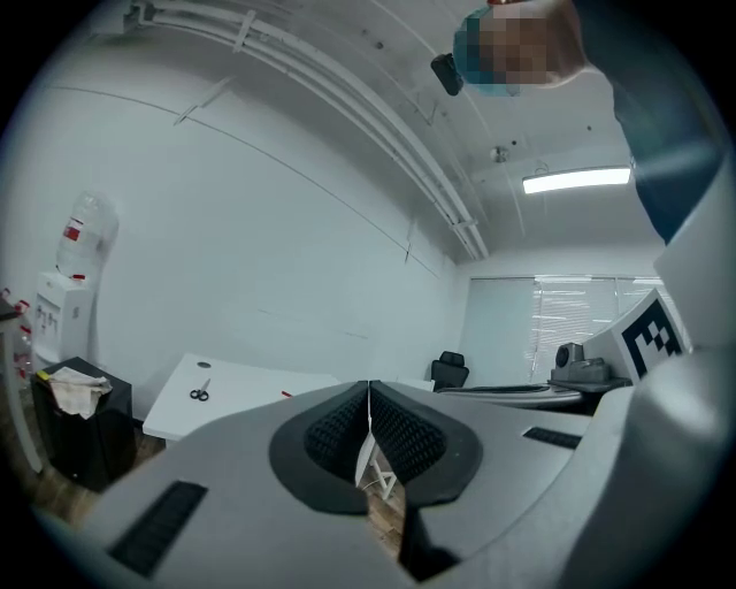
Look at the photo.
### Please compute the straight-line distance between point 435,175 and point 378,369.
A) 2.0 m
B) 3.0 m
A

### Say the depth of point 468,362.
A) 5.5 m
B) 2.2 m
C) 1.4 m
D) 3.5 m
B

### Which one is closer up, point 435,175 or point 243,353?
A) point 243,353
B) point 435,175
A

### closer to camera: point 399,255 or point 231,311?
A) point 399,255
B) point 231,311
B

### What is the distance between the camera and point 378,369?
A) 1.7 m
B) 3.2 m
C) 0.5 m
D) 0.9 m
A

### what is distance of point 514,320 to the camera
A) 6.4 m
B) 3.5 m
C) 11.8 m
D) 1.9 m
D

